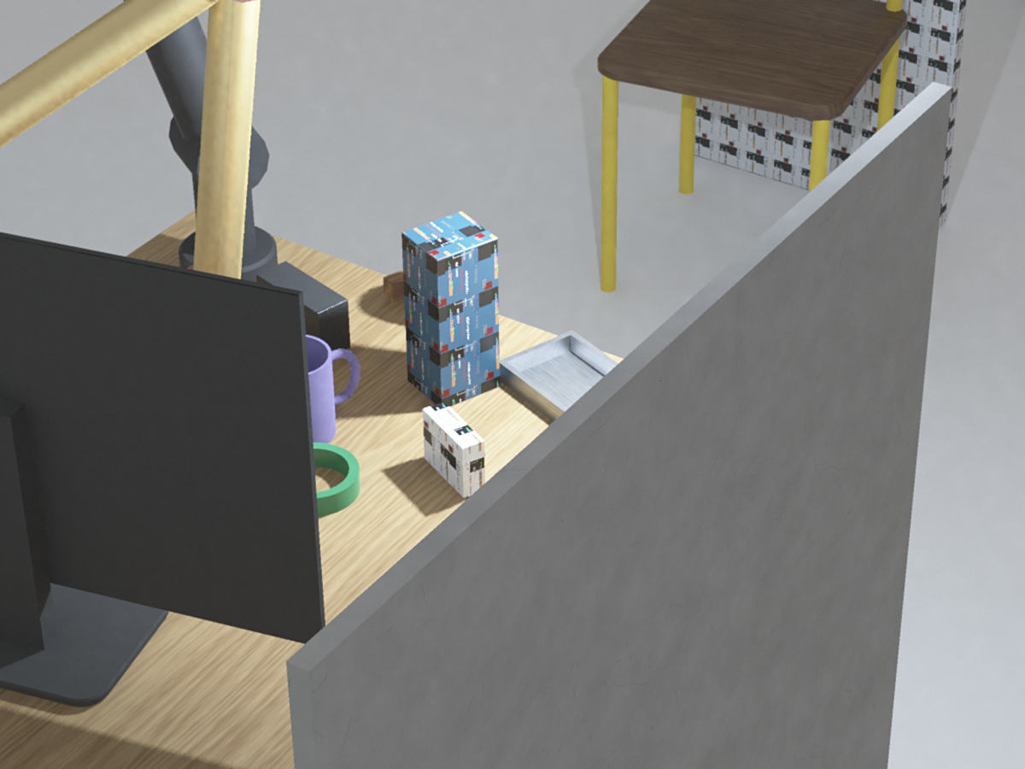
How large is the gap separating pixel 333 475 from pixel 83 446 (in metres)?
0.423

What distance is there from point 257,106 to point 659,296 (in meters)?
1.068

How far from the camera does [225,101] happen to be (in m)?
2.651

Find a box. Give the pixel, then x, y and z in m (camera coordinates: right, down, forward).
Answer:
(451,308), at (-0.065, -0.080, 2.745)

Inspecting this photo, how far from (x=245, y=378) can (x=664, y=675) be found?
46.5 cm

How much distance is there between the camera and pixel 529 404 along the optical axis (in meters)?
2.815

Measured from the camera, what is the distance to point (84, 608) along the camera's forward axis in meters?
2.521

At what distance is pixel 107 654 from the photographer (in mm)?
2464

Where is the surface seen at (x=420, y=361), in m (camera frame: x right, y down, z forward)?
(-0.099, -0.024, 2.811)

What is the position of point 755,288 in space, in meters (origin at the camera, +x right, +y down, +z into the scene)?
(0.209, -0.083, 2.237)

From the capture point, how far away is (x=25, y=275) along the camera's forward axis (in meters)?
2.255

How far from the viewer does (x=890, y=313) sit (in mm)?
2533

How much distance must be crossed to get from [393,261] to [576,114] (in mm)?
654

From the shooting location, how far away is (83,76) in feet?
8.426

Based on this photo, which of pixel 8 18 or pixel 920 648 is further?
pixel 8 18

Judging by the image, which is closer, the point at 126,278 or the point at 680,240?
the point at 126,278

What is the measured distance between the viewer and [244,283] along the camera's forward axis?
217.4 cm

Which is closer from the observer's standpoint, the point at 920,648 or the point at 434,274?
the point at 434,274
